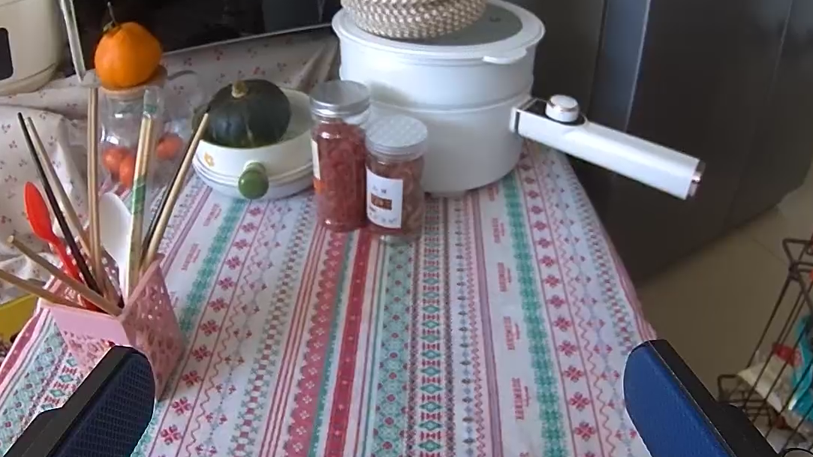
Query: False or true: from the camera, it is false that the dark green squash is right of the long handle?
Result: true
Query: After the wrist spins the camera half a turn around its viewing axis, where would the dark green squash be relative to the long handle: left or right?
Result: right
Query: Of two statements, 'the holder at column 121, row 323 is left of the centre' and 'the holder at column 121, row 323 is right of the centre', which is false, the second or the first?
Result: the second
